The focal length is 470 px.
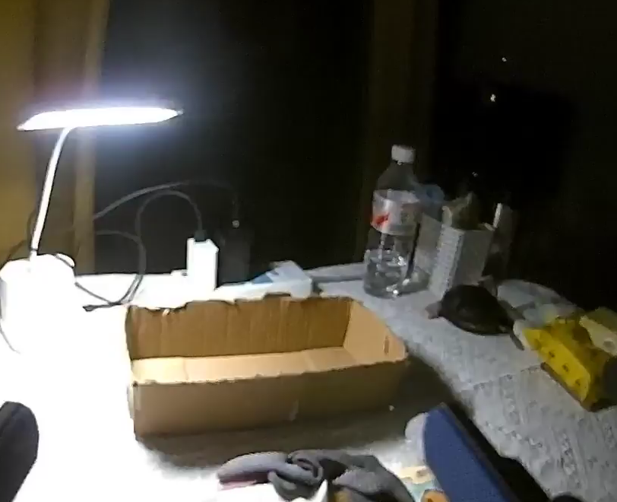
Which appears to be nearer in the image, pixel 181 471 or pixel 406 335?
pixel 181 471

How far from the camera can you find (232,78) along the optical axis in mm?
834

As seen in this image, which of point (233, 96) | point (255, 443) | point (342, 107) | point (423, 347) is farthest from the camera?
point (342, 107)

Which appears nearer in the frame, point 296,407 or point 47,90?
point 296,407

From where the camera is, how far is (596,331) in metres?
0.563

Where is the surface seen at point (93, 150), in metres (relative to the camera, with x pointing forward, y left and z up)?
(0.650, 0.324, 0.158)

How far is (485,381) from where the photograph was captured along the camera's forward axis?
0.531 meters

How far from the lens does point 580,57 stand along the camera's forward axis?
93.7 cm

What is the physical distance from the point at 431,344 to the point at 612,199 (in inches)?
24.95

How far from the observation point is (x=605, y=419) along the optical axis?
1.556ft

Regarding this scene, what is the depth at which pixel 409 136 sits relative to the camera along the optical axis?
1257 millimetres

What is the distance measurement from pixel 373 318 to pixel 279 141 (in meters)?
0.554

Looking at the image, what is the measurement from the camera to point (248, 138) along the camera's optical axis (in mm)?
895

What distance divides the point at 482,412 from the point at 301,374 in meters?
0.233

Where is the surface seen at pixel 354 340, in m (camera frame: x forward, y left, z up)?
(0.533, -0.055, -0.102)

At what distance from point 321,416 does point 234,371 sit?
10.7cm

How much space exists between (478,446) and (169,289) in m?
0.576

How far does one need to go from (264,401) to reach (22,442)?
0.315 meters

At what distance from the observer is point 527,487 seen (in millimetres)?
78

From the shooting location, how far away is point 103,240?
2.404 feet

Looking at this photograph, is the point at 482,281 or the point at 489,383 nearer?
the point at 489,383

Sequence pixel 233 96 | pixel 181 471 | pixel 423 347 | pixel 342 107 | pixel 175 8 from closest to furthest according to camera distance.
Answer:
pixel 181 471 → pixel 423 347 → pixel 175 8 → pixel 233 96 → pixel 342 107

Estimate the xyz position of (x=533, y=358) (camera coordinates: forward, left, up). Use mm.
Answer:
(591, -321, -143)
